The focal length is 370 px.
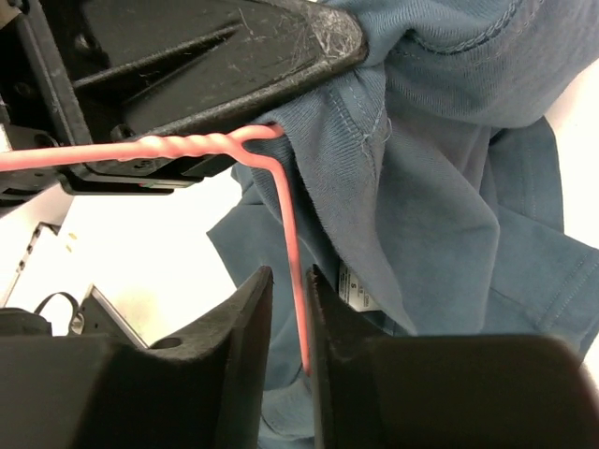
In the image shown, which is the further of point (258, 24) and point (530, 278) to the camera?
point (530, 278)

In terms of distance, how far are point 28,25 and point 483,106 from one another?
0.457ft

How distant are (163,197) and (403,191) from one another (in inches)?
13.89

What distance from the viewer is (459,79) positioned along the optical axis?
109 mm

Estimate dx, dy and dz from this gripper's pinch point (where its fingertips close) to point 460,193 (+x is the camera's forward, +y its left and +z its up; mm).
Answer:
(5, -72, 33)

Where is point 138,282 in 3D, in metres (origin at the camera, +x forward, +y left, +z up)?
(0.424, 0.188, -0.063)

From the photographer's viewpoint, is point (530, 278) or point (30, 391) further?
point (530, 278)

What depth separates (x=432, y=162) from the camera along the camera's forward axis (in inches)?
5.60

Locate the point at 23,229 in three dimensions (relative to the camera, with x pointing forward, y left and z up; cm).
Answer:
(59.8, 45.4, -0.4)

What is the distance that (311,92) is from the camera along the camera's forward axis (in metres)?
0.102

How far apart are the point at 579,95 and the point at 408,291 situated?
0.171 metres

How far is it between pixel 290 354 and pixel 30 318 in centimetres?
25.0

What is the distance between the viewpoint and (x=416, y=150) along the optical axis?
0.137 m

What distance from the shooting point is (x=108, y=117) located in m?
0.108

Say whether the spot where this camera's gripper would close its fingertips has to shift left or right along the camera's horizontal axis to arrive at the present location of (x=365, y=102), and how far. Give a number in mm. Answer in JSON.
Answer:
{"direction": "right", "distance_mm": 23}

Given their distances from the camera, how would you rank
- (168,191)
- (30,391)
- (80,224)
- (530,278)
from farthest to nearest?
(80,224)
(530,278)
(168,191)
(30,391)

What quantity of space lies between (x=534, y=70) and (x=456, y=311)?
11.5 centimetres

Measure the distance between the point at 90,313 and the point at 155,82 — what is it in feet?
1.420

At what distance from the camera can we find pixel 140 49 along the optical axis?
0.109m

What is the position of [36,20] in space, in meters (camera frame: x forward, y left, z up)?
(0.102, 0.074, 0.058)

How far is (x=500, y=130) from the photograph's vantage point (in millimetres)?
238

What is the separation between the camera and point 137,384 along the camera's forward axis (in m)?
0.034

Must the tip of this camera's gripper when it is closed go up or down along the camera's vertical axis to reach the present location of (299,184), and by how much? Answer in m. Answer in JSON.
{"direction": "up", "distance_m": 0.033}

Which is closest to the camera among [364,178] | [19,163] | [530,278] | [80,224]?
[19,163]

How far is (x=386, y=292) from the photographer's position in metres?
0.152

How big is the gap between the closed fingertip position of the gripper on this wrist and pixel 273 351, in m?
0.116

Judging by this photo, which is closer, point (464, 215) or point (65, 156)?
point (65, 156)
